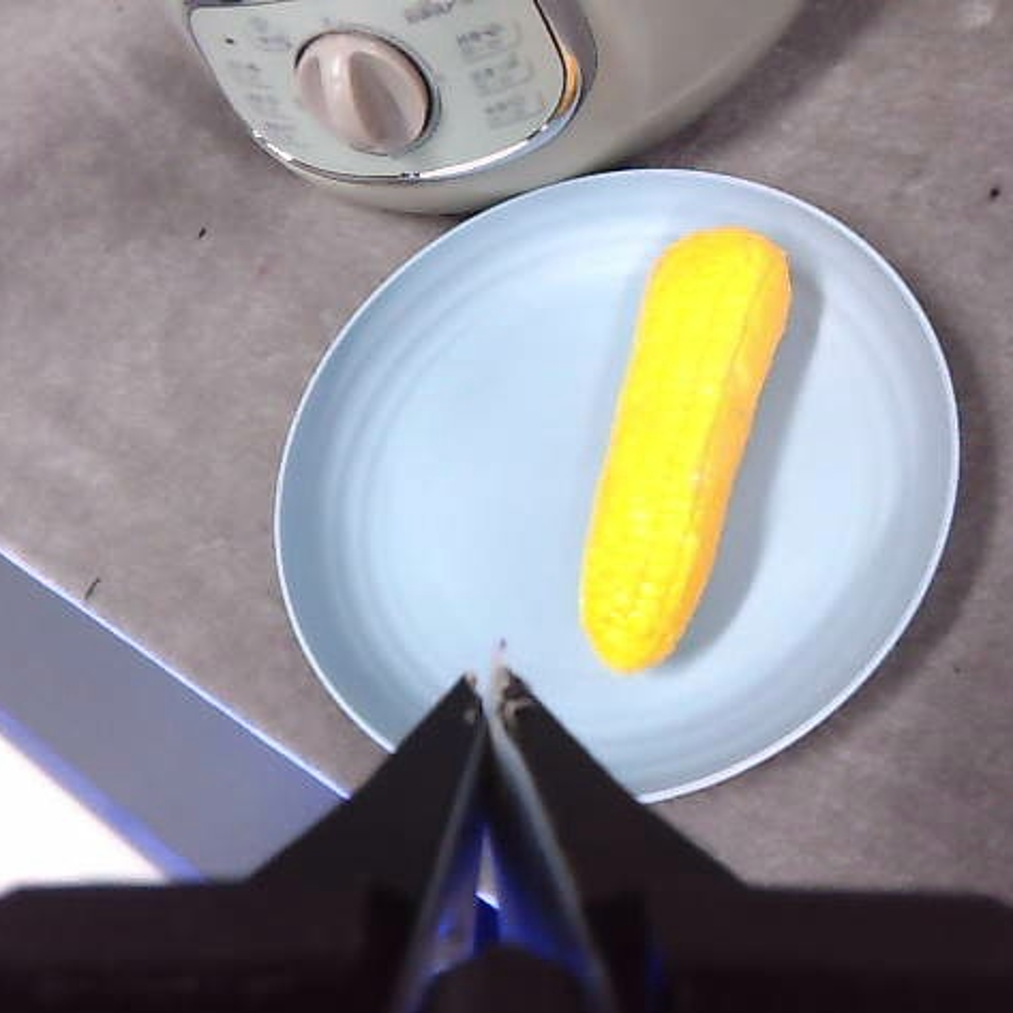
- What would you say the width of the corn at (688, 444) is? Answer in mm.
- 37 millimetres
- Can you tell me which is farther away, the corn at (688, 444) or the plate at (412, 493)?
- The plate
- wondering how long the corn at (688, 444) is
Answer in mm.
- 130 millimetres
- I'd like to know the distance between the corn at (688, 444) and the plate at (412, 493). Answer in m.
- 0.103 metres
